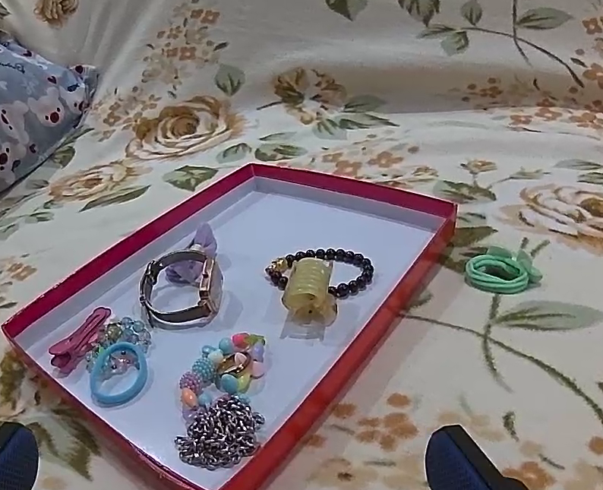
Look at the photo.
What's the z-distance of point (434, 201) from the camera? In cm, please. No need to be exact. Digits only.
37
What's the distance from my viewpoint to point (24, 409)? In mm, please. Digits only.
259
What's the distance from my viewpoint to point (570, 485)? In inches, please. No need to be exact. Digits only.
6
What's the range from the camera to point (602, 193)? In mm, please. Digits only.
385
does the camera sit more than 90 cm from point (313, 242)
No.
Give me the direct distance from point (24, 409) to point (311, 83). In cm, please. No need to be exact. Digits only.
53
